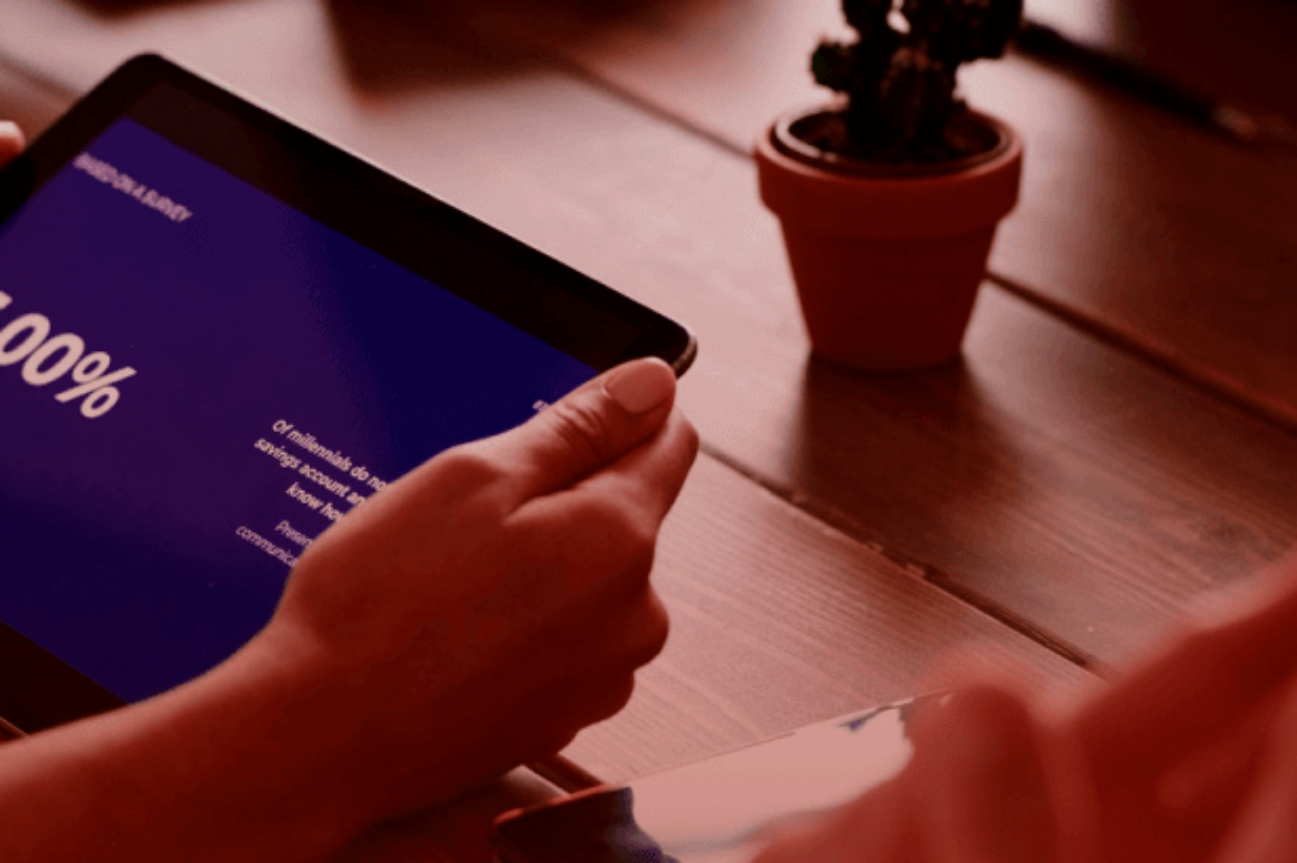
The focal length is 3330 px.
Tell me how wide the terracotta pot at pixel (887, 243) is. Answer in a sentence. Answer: I'd estimate 2.8 inches.
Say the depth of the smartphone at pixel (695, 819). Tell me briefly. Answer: Depth: 32.4 inches.
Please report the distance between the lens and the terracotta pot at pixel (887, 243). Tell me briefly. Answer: Somewhere near 38.6 inches.
